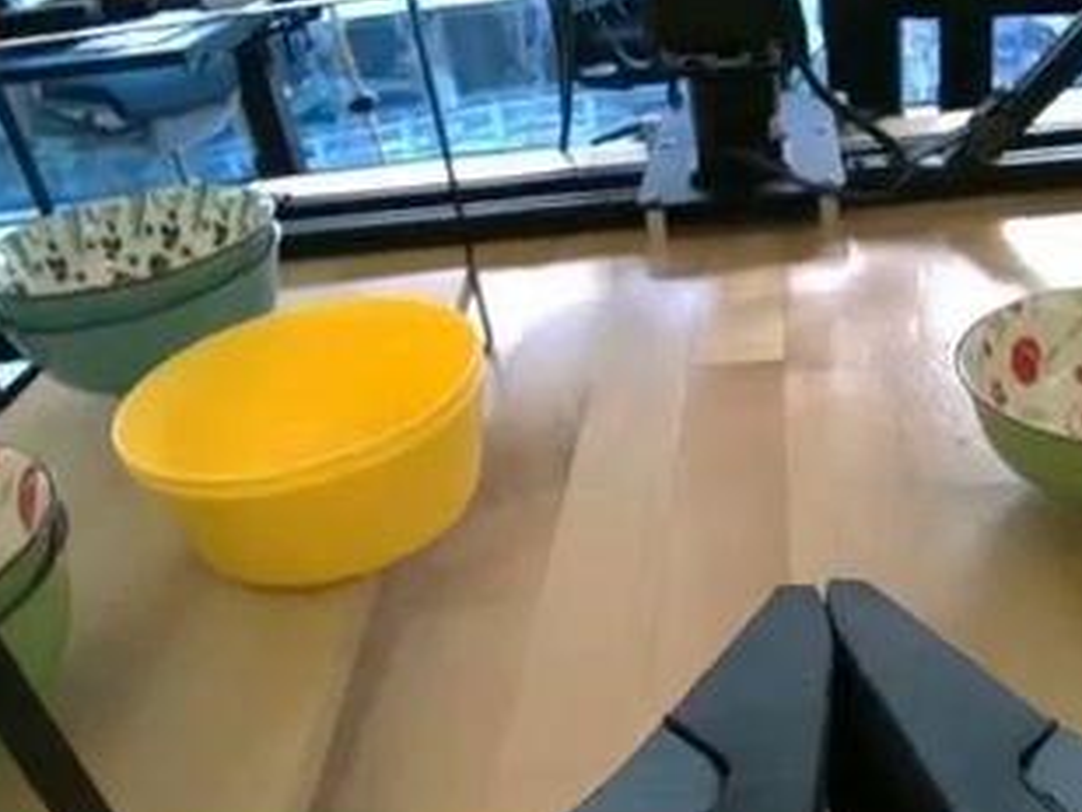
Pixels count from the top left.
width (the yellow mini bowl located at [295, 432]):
10.1 cm
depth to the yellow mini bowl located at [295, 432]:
40.6 cm
